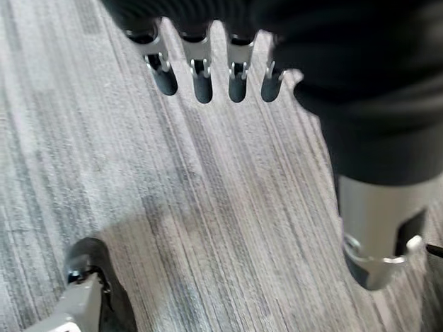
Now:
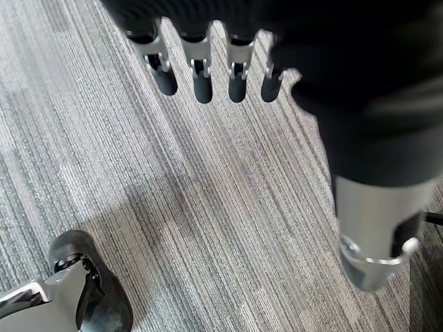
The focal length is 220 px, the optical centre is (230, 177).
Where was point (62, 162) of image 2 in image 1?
[83, 167]
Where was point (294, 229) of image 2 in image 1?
[308, 255]
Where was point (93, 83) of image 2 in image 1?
[120, 90]
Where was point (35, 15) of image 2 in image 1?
[67, 14]
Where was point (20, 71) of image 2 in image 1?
[49, 72]
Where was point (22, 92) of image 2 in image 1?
[48, 92]
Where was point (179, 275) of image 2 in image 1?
[188, 295]
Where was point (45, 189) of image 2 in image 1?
[64, 194]
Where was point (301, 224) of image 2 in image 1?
[315, 251]
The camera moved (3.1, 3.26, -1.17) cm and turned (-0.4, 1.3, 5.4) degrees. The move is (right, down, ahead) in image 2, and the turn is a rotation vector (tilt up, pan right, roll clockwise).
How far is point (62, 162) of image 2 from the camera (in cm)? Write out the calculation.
Same point in image 1: (83, 167)
Lens distortion: small
With the camera's turn undone = (83, 167) rotated by (0.4, -1.3, -5.4) degrees = (75, 180)
Parallax in y = 180 - 162 = 18 px
Pixels from centre = 180 - 177 = 3 px
Depth = (focal length · move down - pixels from centre · move ahead) / parallax = (220 · 3.26 - 3 · (-1.17)) / 18 = (717.2 - (-3.51)) / 18 = 720.71 / 18 = 40.0 cm
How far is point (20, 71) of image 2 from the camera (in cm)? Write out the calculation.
Same point in image 1: (49, 72)
Lens distortion: small
With the camera's turn undone = (49, 72) rotated by (0.4, -1.3, -5.4) degrees = (30, 86)
Parallax in y = 86 - 71 = 15 px
Pixels from centre = 86 - 177 = -91 px
Depth = (focal length · move down - pixels from centre · move ahead) / parallax = (220 · 3.26 - (-91) · (-1.17)) / 15 = (717.2 - 106.47) / 15 = 610.73 / 15 = 40.7 cm
